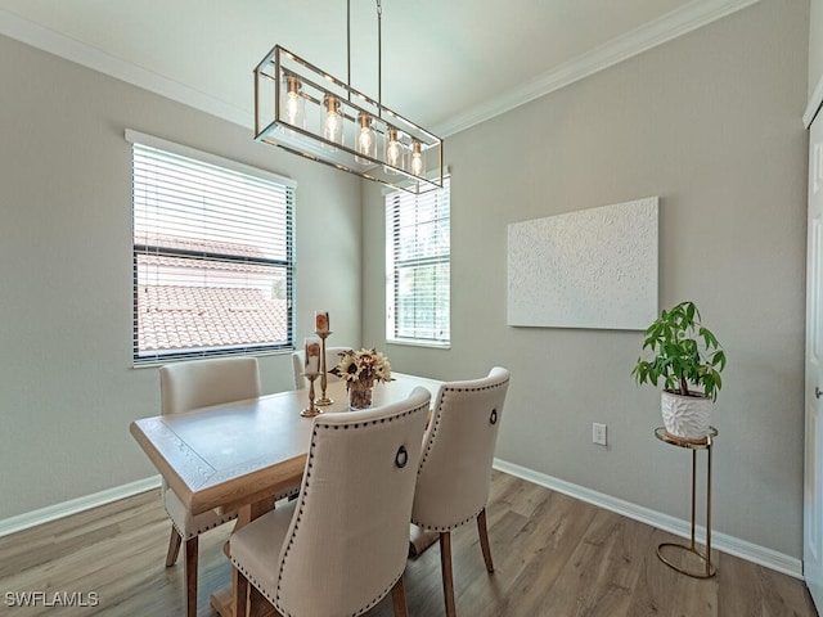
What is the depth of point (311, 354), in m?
1.684
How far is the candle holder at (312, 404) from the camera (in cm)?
166.9
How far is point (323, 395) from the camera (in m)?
1.800
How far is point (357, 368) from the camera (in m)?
1.613
